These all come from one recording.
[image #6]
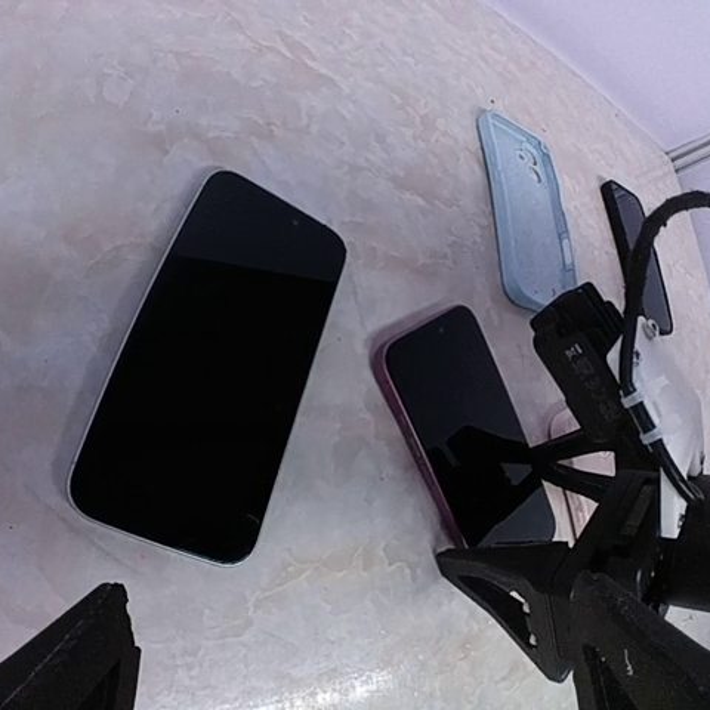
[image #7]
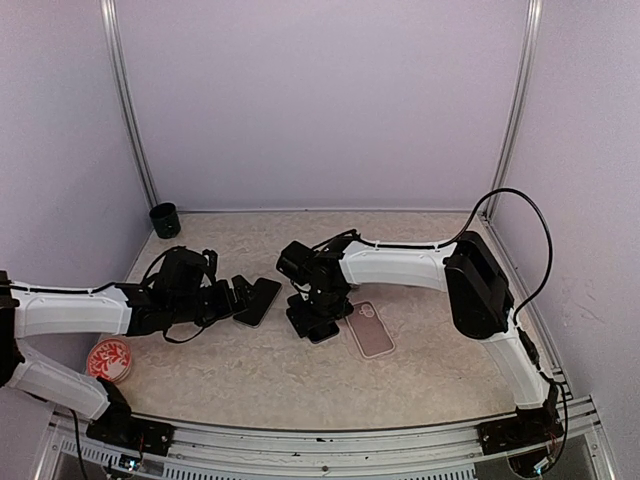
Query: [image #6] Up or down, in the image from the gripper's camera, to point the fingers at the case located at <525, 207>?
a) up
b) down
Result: a
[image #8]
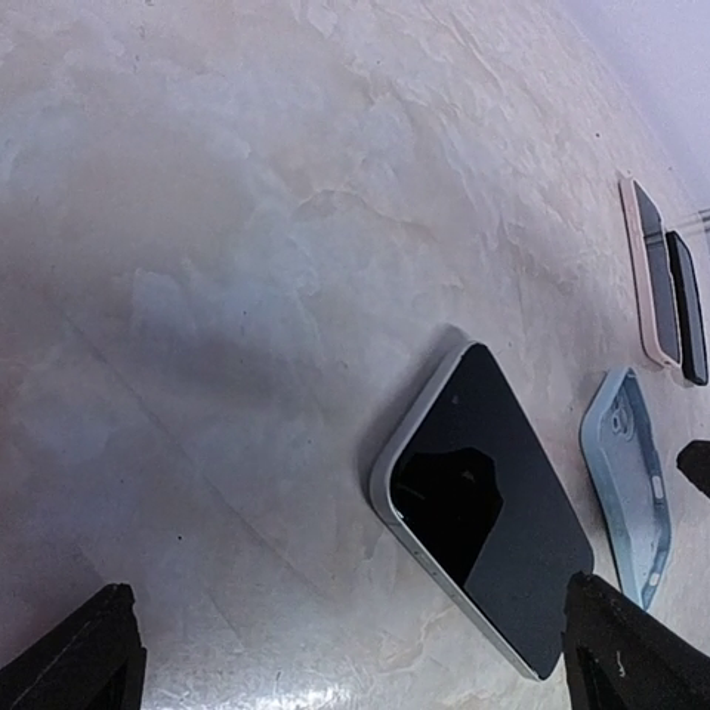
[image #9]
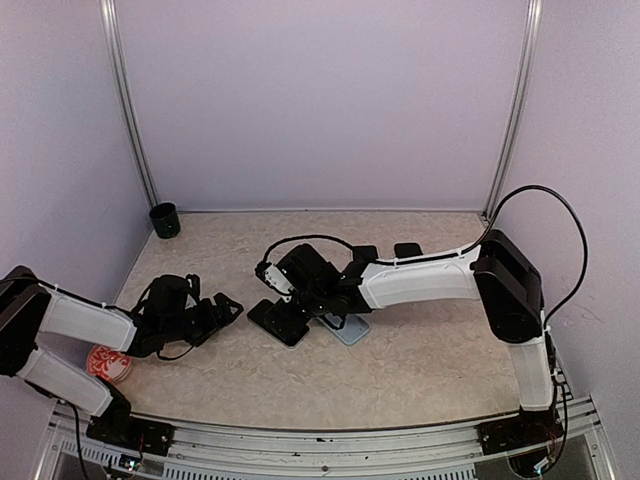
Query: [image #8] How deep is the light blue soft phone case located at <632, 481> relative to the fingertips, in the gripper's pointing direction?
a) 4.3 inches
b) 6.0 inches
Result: b
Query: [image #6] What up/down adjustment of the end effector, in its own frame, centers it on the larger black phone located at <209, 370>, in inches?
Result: Up by 0.1 inches
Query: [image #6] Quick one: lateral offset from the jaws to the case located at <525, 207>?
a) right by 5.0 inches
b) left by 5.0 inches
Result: a
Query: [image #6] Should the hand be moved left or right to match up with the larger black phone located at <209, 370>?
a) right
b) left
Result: b
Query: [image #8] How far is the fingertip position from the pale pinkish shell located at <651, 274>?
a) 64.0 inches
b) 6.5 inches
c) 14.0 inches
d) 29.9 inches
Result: c
